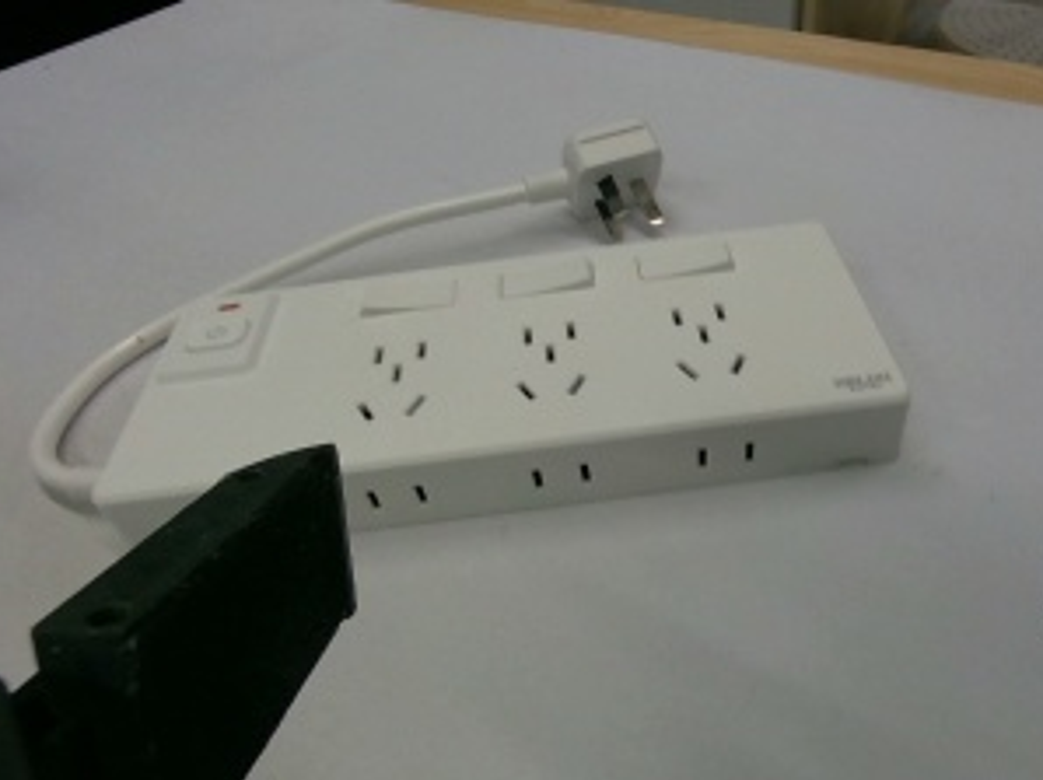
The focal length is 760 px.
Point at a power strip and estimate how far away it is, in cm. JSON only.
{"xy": [519, 376], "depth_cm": 20.9}
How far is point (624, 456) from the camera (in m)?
0.197
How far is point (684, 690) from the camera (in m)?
0.168
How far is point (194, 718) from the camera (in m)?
0.065
